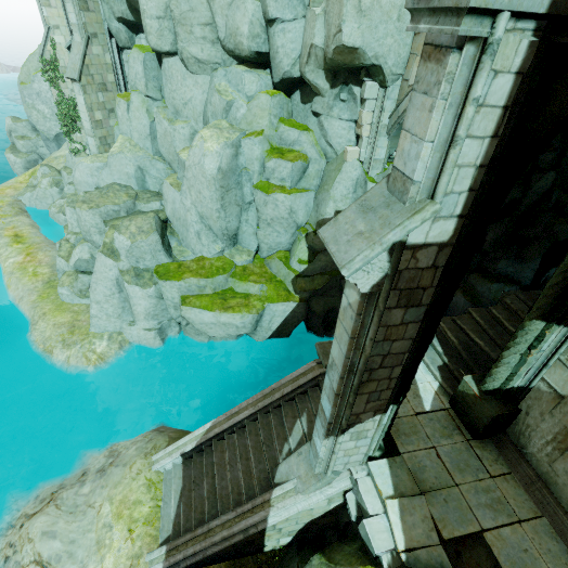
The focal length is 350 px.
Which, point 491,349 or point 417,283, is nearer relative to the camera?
point 417,283

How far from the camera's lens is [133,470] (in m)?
9.96

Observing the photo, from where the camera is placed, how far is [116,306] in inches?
603

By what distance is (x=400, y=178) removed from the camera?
3.74 meters

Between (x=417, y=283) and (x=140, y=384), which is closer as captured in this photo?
(x=417, y=283)

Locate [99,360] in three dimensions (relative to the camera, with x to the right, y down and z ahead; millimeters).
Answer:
(-7978, 3332, 14740)

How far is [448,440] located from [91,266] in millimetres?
17422

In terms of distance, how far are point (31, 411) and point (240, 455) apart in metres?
9.65

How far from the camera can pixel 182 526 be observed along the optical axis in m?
8.30

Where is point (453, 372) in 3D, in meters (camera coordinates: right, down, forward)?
(4.26, 2.24, 8.65)

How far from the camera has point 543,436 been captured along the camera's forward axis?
258 inches

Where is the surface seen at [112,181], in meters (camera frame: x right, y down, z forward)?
(-9.16, -5.41, 18.75)

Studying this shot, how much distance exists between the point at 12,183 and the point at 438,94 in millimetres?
34932

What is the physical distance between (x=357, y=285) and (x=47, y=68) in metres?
27.8

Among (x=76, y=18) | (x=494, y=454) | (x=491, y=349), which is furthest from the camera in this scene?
(x=76, y=18)

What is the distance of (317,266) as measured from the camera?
15.2m

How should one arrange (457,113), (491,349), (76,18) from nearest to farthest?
(457,113), (491,349), (76,18)

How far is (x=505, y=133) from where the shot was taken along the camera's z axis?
324 centimetres

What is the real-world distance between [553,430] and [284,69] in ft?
46.0

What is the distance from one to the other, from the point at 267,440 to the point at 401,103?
446 inches

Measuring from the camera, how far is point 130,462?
10.3 m

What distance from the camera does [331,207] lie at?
1430 cm

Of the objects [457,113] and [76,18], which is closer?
[457,113]
